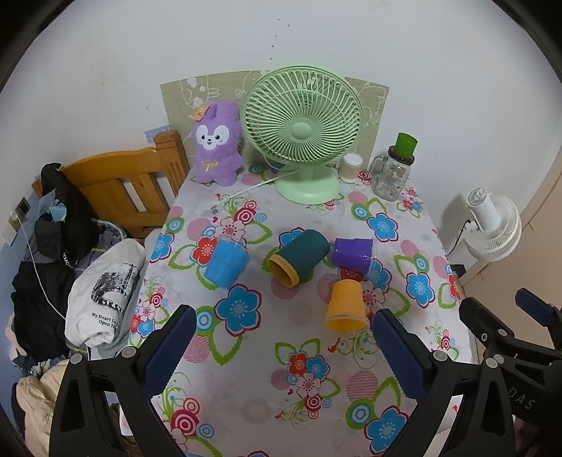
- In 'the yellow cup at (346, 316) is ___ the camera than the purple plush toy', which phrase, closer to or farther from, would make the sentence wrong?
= farther from
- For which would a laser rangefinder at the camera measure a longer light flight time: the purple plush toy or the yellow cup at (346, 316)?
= the purple plush toy
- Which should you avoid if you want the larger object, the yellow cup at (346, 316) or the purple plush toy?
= the yellow cup
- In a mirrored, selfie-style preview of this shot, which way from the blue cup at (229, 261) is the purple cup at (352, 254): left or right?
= left
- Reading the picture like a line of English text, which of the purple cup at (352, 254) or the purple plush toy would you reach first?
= the purple plush toy
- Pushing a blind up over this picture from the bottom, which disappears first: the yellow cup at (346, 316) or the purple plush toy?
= the yellow cup
